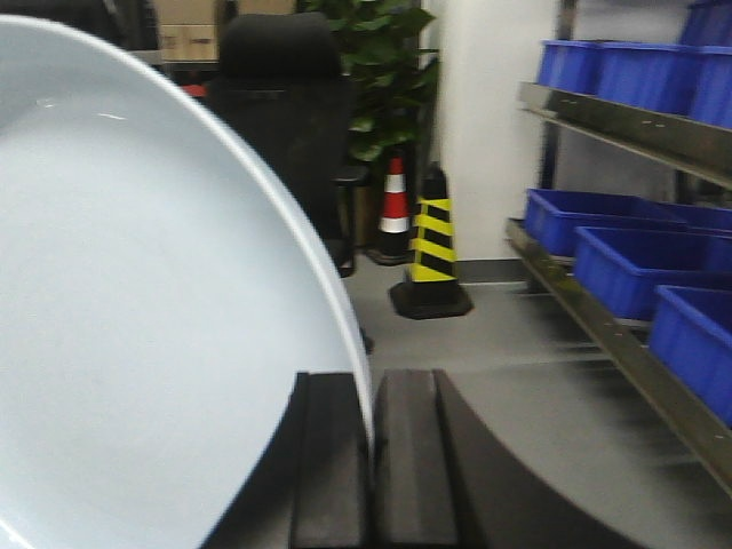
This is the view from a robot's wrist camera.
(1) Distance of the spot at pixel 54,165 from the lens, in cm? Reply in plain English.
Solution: Seen from the camera, the spot at pixel 54,165 lies at a depth of 15.5 cm.
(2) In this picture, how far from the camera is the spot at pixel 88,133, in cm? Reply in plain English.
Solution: The distance from the camera to the spot at pixel 88,133 comes out to 15.2 cm.
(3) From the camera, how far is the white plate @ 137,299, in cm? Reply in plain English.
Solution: The distance from the camera to the white plate @ 137,299 comes out to 15.2 cm.
